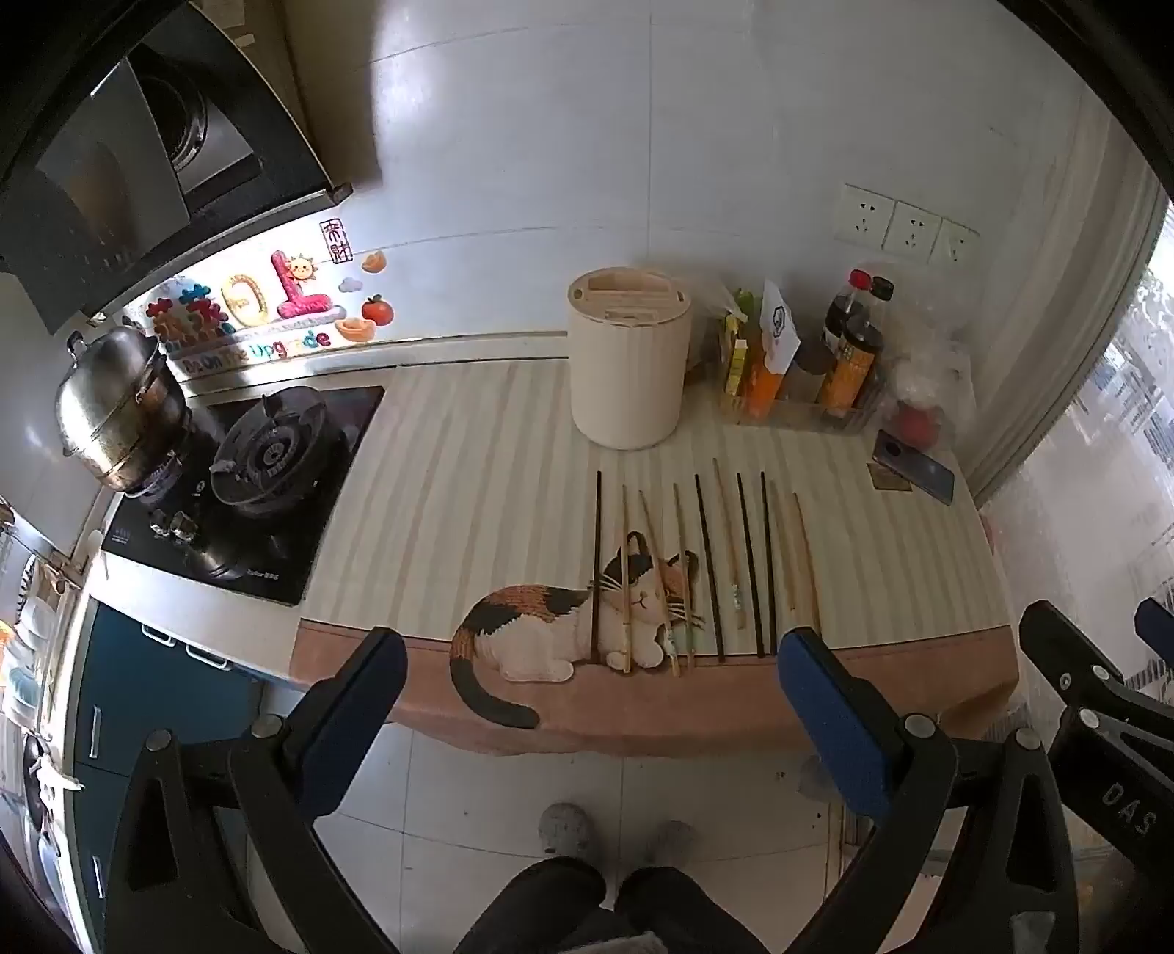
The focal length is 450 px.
quick one: in the image, would the cream holder at (x=629, y=358) go down or up to get to the chopsticks at (x=705, y=566)?
down
Express, in the camera's frame, the shift needed to bring the cream holder at (x=629, y=358) to the location of the printed cat at (x=566, y=624): left/right, up/down, forward/back.
6.7cm to the left; 27.9cm down; 0.2cm forward
Is the cream holder at (x=629, y=358) less broad than 22cm?
yes
